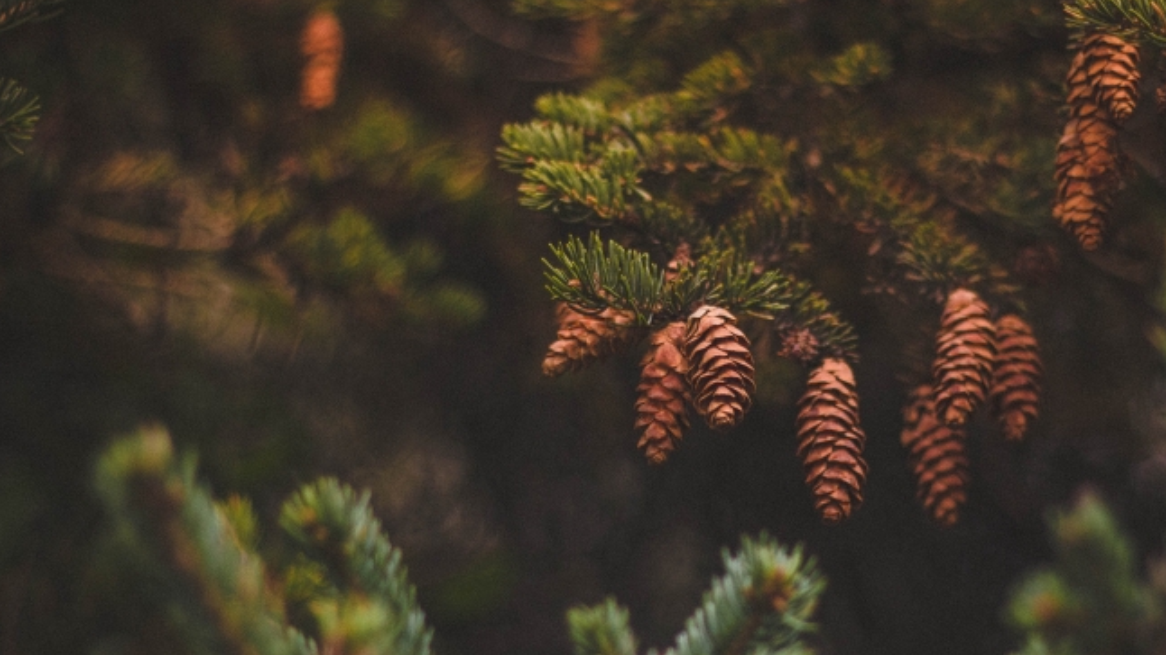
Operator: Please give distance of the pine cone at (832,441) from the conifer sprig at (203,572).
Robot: 0.165 m
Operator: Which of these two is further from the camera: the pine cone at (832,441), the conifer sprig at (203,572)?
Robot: The pine cone
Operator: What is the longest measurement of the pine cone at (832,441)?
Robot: 0.046 m
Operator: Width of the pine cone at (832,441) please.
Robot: 0.019 m
